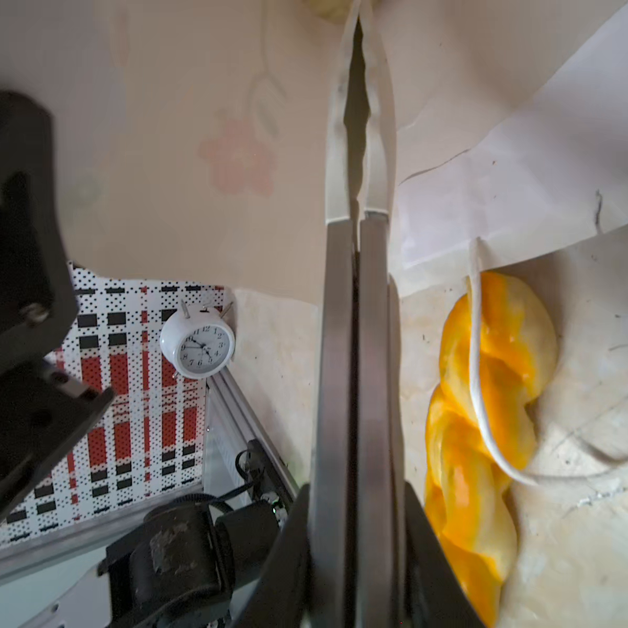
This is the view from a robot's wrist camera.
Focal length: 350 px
Operator: If the orange-striped croissant at (467,482) were pushed directly away from the white clock at (195,338), would it move to the right or left in the image? Format: JSON
Robot: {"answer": "right"}
Operator: First claim: the orange-striped croissant at (467,482) is closer to the camera than the white clock at (195,338). Second claim: the white clock at (195,338) is closer to the camera than the orange-striped croissant at (467,482). Which should be accepted, the first claim or the second claim? Format: JSON
Robot: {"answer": "the first claim"}
Operator: If y counts upward from the bottom of the image, does min(y of the orange-striped croissant at (467,482), y of the white clock at (195,338)) equal the y of the orange-striped croissant at (467,482)? Format: JSON
Robot: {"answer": "yes"}
Operator: If the wrist camera were remounted upside down, on which side of the orange-striped croissant at (467,482) would the gripper show up in its photos, right or left? Format: JSON
Robot: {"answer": "right"}
